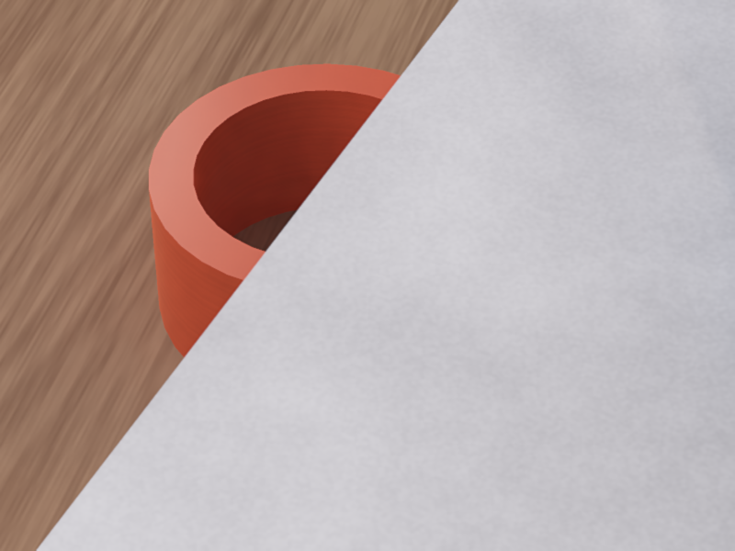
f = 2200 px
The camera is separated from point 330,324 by 0.284 meters.
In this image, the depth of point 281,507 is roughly 0.261 meters.
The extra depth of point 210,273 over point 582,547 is 0.359 meters.
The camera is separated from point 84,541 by 0.257 meters.
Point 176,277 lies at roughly 0.633 meters from the camera.
